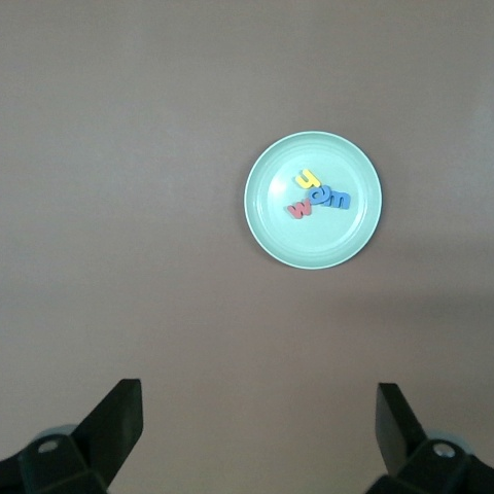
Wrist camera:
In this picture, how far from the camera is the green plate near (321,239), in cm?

around 60.6 cm

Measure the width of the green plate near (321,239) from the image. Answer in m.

around 0.200 m

